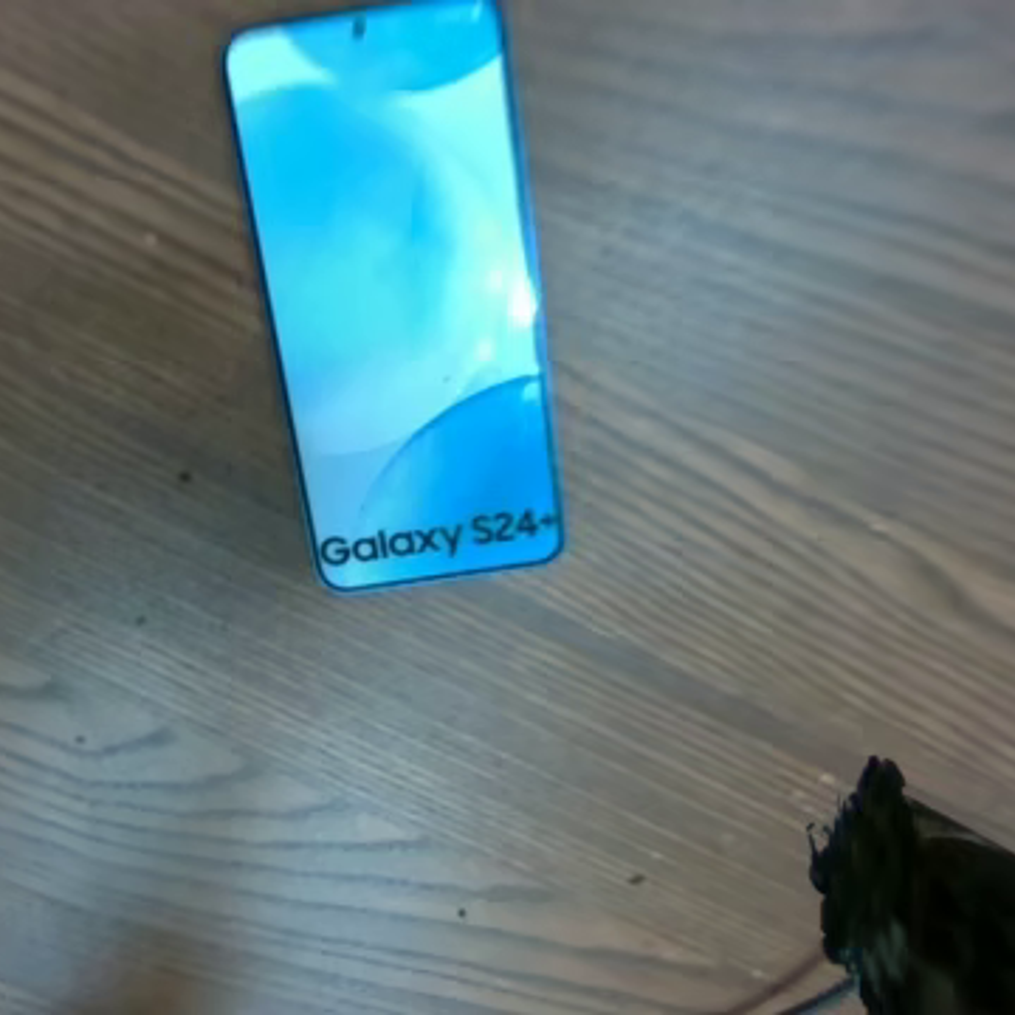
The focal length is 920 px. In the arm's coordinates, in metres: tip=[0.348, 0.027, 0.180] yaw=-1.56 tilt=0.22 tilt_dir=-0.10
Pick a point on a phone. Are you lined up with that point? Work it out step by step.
Phone: at (370, 88)
Where the gripper would land: (398, 479)
Gap right in the picture ~ -0.007 m
Gap up in the picture ~ 0.104 m
Picture right, in the arm's axes = (cos(yaw), sin(yaw)) = (cos(-1.56), sin(-1.56)) = (0.011, -1.000)
Picture up, in the arm's axes = (-sin(yaw), cos(yaw)) = (1.000, 0.011)
Move = gap right * picture right + gap up * picture up = -0.007 * (0.011, -1.000) + 0.104 * (1.000, 0.011) = (0.104, 0.008) m
Target = tip + move = (0.348, 0.027) + (0.104, 0.008) = (0.452, 0.035) m
Distance to move = sqrt(0.104**2 + 0.008**2) = 0.104 m
Lined up (within 0.02 m)? 0.104 >= 0.02, so no
